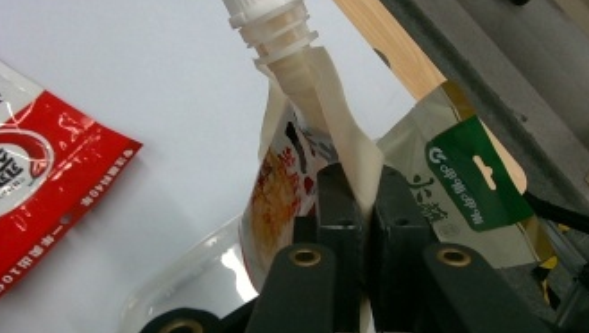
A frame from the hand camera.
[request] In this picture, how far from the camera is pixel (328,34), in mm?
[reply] 456
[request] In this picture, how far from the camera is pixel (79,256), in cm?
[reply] 30.4
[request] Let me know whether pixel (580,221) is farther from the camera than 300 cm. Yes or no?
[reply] no
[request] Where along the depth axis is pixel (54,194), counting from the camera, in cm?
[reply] 30.4
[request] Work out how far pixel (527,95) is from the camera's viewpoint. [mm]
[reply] 1427
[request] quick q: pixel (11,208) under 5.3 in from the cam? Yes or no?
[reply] no
